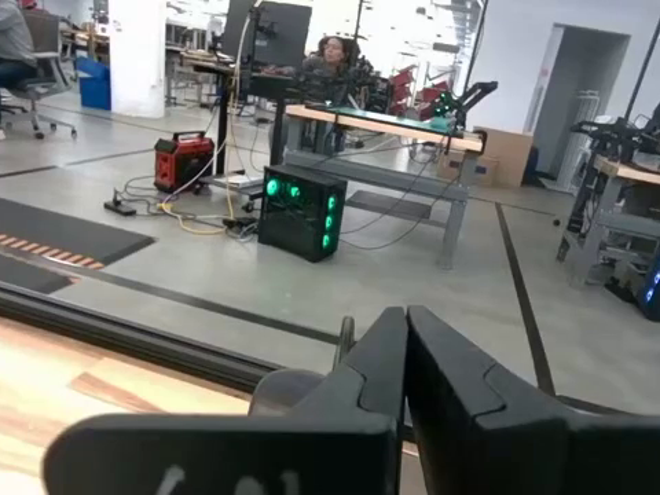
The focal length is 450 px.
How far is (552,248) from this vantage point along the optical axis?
3.733 m

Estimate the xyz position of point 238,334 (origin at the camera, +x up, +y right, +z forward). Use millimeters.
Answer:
(-372, -386, 1921)

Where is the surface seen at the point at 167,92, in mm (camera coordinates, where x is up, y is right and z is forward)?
(1556, -1631, 4576)

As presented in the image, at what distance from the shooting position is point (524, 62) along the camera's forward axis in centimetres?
421.8

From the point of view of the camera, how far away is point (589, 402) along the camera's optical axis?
72.72 inches

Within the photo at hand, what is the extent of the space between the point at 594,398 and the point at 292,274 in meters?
1.617

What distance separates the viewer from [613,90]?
3.933m

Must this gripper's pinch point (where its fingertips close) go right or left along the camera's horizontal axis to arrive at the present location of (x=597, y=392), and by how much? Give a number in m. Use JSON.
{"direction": "right", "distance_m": 1.195}

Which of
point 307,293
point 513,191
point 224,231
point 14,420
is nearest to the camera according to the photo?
point 14,420

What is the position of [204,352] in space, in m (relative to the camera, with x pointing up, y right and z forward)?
(-0.088, -0.105, 0.378)

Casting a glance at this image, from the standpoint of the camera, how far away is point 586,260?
300.1cm

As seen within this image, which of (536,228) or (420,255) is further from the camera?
(536,228)

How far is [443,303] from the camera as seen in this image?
2511mm

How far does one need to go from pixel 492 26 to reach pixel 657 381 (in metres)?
3.515

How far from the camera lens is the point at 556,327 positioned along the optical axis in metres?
2.439

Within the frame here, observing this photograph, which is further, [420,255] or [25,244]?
[420,255]

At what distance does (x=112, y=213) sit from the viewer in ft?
9.574

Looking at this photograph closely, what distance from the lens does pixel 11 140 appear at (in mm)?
3872

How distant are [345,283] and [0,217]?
78.74 inches

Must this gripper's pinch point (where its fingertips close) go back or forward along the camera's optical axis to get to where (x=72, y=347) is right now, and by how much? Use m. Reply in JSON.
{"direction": "forward", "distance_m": 0.277}

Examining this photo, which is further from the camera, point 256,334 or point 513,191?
point 513,191

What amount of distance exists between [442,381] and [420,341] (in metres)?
0.014

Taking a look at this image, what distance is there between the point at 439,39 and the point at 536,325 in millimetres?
2219

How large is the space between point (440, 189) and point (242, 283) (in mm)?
1362

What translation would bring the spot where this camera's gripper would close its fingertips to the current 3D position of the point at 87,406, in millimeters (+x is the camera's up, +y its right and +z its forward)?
(-95, -191, 219)

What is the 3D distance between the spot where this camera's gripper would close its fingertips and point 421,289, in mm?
2571

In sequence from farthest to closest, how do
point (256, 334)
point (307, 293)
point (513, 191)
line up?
1. point (513, 191)
2. point (307, 293)
3. point (256, 334)
